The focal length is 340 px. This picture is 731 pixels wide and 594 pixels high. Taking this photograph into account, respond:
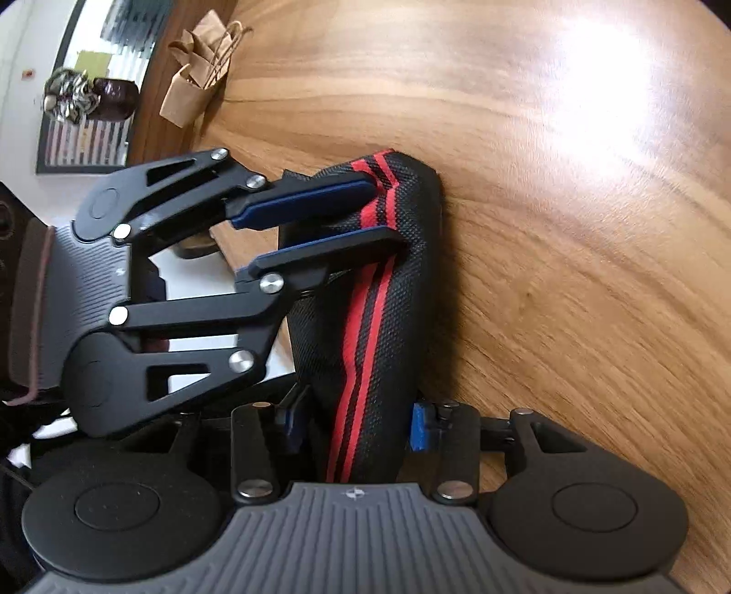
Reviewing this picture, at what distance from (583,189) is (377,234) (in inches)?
3.43

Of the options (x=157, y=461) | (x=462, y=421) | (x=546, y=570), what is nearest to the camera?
(x=546, y=570)

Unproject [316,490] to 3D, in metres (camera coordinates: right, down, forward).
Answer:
(-0.006, 0.032, 0.060)

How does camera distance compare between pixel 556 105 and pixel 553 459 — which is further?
pixel 556 105

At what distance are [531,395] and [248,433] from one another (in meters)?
0.12

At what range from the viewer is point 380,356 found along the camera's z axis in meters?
0.13

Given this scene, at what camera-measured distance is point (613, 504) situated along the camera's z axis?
0.04m

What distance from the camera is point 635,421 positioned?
0.318ft

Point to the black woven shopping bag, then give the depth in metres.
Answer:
(389,329), 0.135 metres

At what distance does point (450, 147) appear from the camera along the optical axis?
0.16m

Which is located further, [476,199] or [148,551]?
[476,199]

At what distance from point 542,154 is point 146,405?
17.6 cm

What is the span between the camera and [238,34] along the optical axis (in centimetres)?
42.8

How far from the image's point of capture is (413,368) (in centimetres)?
13.6

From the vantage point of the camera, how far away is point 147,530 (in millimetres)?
42

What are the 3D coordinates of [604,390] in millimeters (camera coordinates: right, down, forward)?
(99, 28, 109)

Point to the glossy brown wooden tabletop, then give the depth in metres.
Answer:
(594, 255), 0.110 metres

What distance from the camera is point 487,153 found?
0.471 ft

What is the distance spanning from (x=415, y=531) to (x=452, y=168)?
0.16 meters
